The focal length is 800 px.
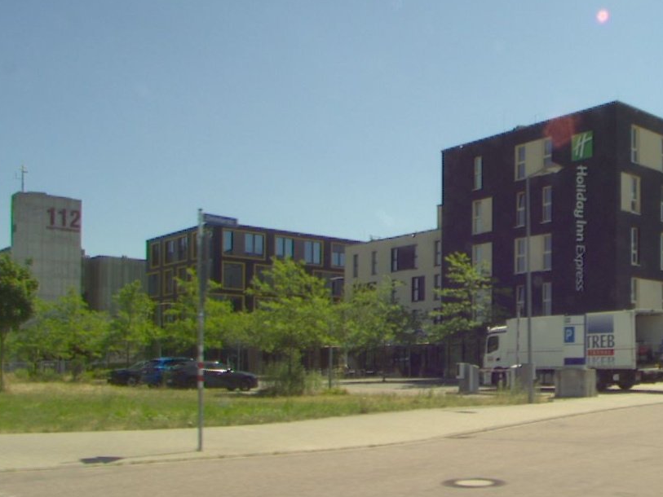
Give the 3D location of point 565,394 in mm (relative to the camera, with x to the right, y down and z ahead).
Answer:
(8704, 5194, 28708)

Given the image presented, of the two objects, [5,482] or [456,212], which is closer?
[5,482]

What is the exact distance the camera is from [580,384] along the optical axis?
28.2 meters

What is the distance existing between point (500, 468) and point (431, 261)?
211 ft

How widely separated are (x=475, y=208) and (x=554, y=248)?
8.30 metres

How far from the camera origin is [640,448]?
510 inches

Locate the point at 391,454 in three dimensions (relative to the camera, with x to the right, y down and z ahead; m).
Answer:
(0.97, 3.21, 12.87)

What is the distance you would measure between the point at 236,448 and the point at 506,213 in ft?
139

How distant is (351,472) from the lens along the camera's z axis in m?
10.5

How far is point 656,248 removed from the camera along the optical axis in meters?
47.8

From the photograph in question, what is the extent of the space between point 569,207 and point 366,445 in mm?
37961

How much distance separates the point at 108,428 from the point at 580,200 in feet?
123

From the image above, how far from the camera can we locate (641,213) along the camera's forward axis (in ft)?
155

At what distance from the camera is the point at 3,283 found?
37244 mm

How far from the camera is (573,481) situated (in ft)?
30.4

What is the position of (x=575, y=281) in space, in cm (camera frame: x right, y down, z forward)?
(1502, 184, 4801)

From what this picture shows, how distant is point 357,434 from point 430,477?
6713 mm

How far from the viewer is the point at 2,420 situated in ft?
65.2

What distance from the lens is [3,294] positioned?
3707 cm

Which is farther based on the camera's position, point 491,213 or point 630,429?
point 491,213

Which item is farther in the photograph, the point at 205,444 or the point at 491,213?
the point at 491,213

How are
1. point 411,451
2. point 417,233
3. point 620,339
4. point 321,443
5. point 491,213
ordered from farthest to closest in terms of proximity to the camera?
point 417,233 → point 491,213 → point 620,339 → point 321,443 → point 411,451

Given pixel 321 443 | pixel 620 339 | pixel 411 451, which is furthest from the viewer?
pixel 620 339
